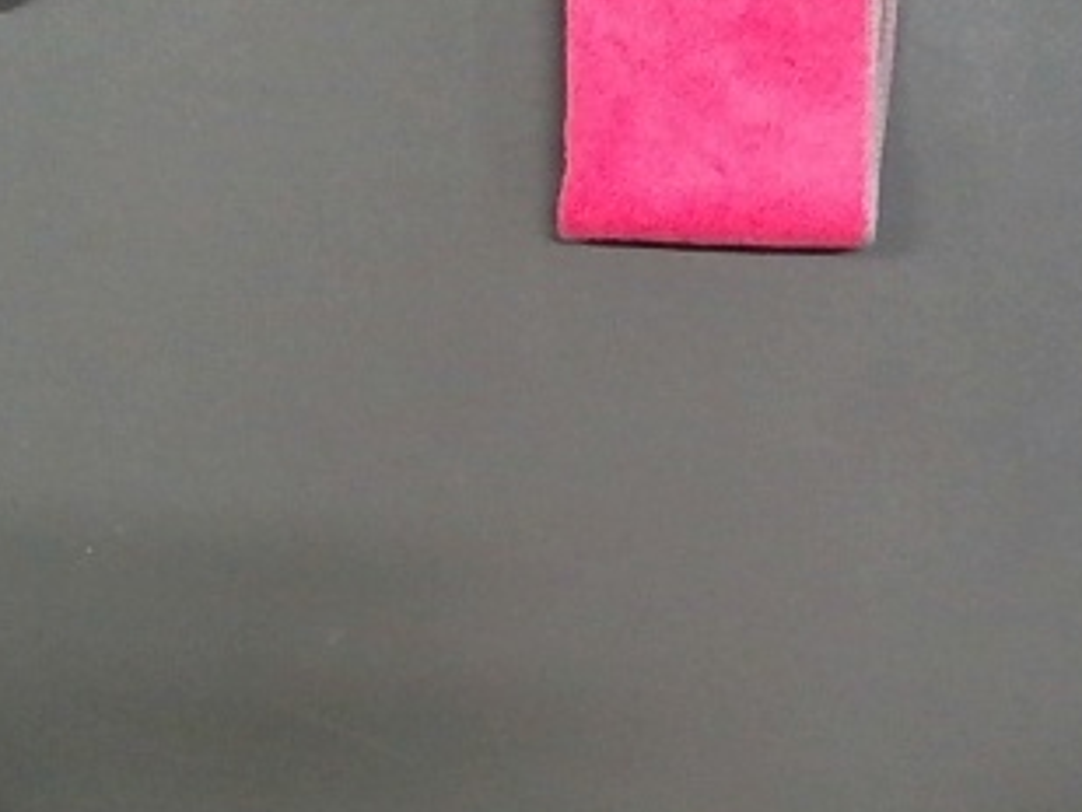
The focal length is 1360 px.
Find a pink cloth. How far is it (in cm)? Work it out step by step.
Pixel: (726, 57)
Edges: (567, 78), (885, 91)
Apparent size = sqrt((885 - 567)**2 + (91 - 78)**2) = 318 px
Physical size ~ 11.9 cm
Depth = focal length * physical size / apparent size = 1360 * 11.9 / 318 = 50.9 cm
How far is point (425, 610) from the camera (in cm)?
57.1
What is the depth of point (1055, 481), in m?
0.541
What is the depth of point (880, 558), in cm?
55.2
